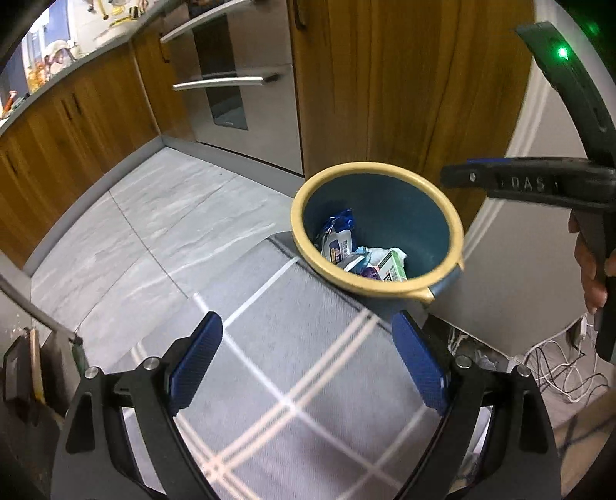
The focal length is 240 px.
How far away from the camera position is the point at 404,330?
0.097 m

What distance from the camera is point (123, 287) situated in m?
0.589

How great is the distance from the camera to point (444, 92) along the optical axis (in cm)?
26.2

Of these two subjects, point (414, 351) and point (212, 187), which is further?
point (212, 187)

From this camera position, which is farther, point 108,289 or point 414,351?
point 108,289

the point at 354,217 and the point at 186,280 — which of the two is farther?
the point at 186,280

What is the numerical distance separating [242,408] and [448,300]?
0.433 m

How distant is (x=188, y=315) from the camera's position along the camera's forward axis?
11.11 inches

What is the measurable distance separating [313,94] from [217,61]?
0.344 metres

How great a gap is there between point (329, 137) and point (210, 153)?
0.633m

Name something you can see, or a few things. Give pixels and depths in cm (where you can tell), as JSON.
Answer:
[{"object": "grey checked rug", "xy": [308, 403], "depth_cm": 21.4}, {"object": "purple bottle", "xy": [369, 272]}, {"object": "green-and-white box", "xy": [392, 267], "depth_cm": 43.6}, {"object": "white appliance", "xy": [531, 239]}, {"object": "blue wipes packet", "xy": [339, 239], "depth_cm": 44.5}]

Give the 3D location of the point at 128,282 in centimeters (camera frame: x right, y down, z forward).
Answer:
(-56.1, 9.7, 59.8)

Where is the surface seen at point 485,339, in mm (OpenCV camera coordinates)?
(429, 208, 411)

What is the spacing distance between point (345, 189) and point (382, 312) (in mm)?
239

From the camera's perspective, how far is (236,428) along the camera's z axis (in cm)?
19.8

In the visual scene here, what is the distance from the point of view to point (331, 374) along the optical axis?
0.232m

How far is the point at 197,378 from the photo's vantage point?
8.0 cm

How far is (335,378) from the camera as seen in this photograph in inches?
9.01
